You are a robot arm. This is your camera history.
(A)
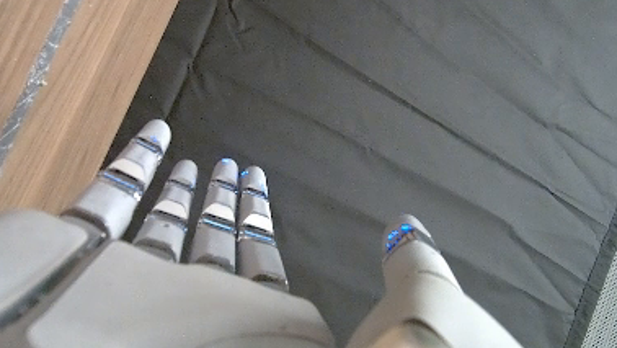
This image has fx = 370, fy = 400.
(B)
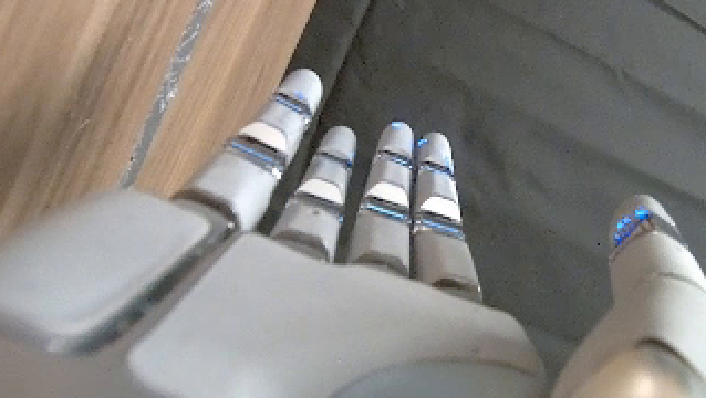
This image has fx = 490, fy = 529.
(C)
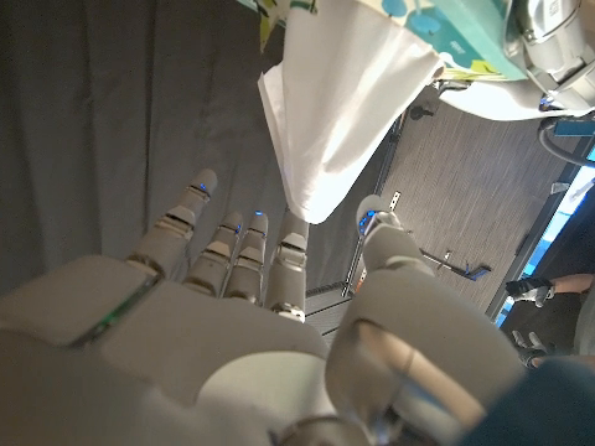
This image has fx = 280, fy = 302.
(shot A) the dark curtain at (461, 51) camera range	61.0 centimeters
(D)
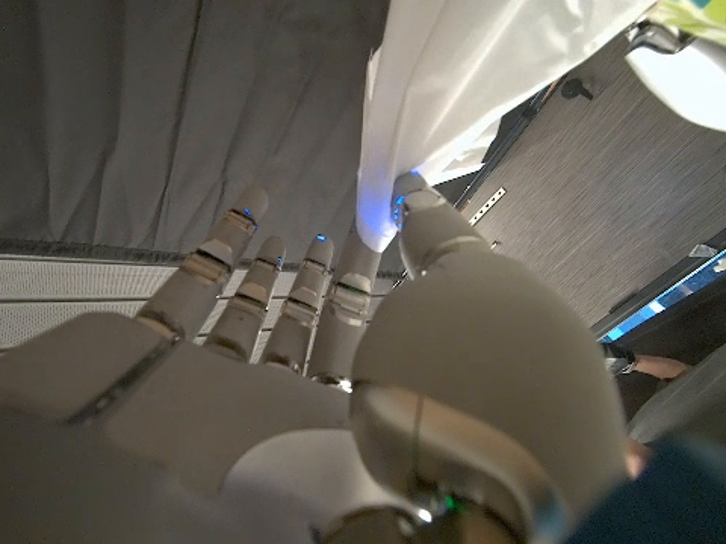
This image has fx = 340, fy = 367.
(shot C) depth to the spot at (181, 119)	52.2 centimeters
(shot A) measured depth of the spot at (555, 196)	66.7 centimeters
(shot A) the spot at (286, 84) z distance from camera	52.3 centimeters
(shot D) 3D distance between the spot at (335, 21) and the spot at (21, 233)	58.5 centimeters
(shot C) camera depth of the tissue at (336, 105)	12.1 centimeters
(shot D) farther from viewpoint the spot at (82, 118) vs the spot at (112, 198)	The spot at (112, 198)
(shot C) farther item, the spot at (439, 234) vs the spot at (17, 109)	The spot at (439, 234)
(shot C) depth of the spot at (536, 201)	157.6 centimeters
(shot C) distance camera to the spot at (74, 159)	43.7 centimeters
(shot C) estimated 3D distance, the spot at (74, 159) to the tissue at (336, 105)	49.6 centimeters
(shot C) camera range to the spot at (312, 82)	12.2 centimeters
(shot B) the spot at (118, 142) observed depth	25.7 centimeters
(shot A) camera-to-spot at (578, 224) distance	68.2 centimeters
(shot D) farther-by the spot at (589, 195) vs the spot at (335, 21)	120.5 centimeters
